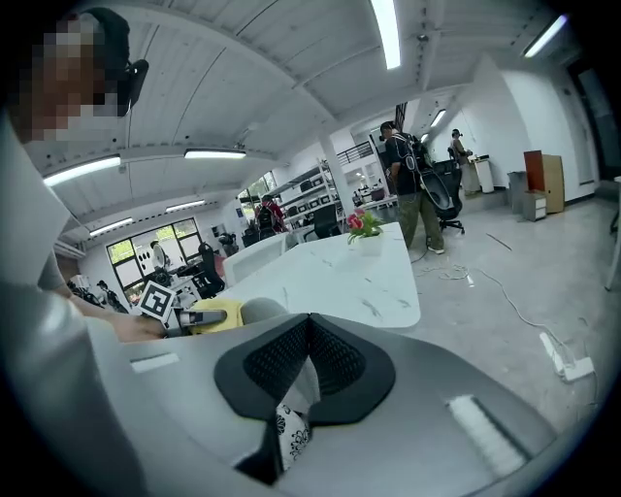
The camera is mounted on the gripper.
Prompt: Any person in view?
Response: Yes.

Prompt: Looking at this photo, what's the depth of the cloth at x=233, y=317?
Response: About 1 ft.

